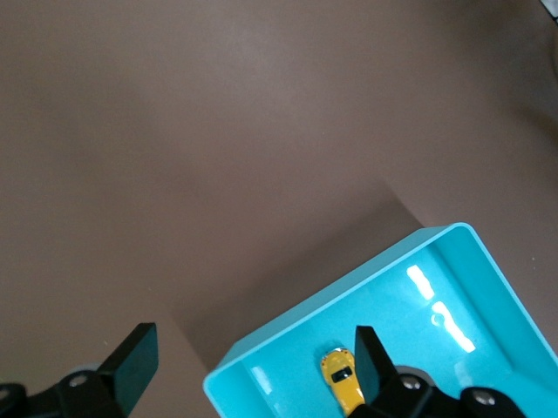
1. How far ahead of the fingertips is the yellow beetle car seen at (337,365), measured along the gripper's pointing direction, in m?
Roughly 0.224 meters.
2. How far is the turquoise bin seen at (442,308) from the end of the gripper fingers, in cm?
Roughly 35.0 centimeters.
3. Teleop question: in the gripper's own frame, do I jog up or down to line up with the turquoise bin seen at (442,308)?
Down.
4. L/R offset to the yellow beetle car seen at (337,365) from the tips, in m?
Right 0.081 meters.
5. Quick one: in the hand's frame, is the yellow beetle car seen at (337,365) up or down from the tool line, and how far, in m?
Down 0.154 meters.
